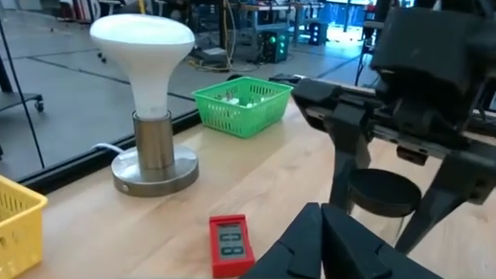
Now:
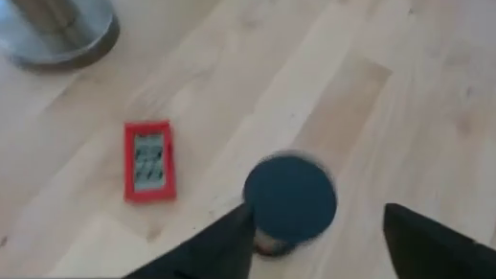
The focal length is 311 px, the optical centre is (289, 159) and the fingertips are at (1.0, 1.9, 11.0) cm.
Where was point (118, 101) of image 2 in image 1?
[199, 211]
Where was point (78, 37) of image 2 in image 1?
[174, 172]
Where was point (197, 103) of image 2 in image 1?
[261, 210]
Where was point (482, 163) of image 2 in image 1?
out of view
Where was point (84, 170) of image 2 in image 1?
[173, 255]
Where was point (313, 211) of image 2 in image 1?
[402, 196]
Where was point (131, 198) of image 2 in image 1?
[218, 265]
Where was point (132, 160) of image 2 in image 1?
[217, 240]
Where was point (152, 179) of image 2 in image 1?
[235, 253]
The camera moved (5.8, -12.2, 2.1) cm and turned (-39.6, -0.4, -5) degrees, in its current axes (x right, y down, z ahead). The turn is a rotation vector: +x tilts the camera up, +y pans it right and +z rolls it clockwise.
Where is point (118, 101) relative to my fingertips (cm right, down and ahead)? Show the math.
In image 1: (199, 211)
Lens distortion: small
Without the rotation = (199, 211) rotated by (39.6, 0.4, 5) degrees = (194, -31)
Disparity in y = -31 - 101 = -132 px
Pixels from centre = -31 - 159 = -190 px
Depth = (focal length · move down - pixels from centre · move ahead) / disparity = (311 · (-12.2) - (-190) · 2.1) / (-132) = (-3794.2 - (-399)) / (-132) = -3395.2 / (-132) = 25.7 cm
Right of the camera ≈ -14.3 cm
Down from the camera ≈ -4.9 cm
From the fingertips = (right, down, depth) - fingertips = (-14.3, -4.9, 25.7) - (1.0, 1.9, 11.0) = (-15.3, -6.8, 14.7) cm
Between the fingers? no
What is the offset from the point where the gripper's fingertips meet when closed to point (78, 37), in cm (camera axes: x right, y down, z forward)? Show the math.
In image 1: (174, 172)
Lens distortion: small
Without the rotation = (174, 172) rotated by (39.6, 0.4, 5) degrees = (156, -91)
Disparity in y = -91 - 37 = -128 px
Pixels from centre = -91 - 159 = -250 px
Depth = (focal length · move down - pixels from centre · move ahead) / disparity = (311 · (-12.2) - (-250) · 2.1) / (-128) = (-3794.2 - (-525)) / (-128) = -3269.2 / (-128) = 25.5 cm
Right of the camera ≈ -17.5 cm
Down from the camera ≈ -10.1 cm
From the fingertips = (right, down, depth) - fingertips = (-17.5, -10.1, 25.5) - (1.0, 1.9, 11.0) = (-18.5, -12.0, 14.5) cm
Between the fingers? no
